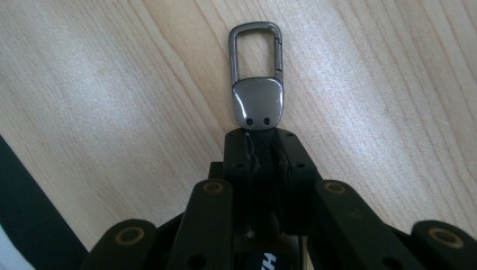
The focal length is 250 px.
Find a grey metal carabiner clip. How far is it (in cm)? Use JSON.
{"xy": [257, 91], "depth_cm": 8.8}
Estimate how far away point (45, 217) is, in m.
0.119
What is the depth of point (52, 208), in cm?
11.8
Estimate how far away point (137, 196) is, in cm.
11.5
